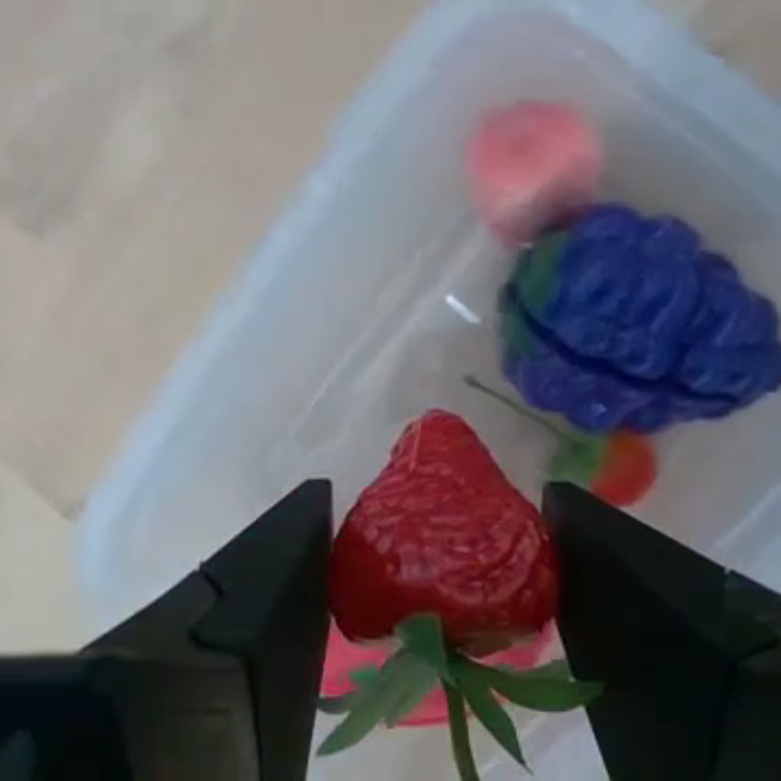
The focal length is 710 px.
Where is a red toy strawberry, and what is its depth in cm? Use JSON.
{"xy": [441, 521], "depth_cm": 8.9}
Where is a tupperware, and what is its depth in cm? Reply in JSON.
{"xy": [337, 326], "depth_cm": 19.2}
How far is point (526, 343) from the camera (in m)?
0.147
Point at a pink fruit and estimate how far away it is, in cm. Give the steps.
Location: (530, 157)
Edges: (471, 199), (589, 122)
Apparent size = sqrt((589 - 471)^2 + (199 - 122)^2) = 141 px
Real size ≈ 3.0 cm
Depth = focal length * real size / apparent size = 710 * 3.0 / 141 = 15.1 cm
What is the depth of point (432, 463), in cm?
9.6
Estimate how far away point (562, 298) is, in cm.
14.0
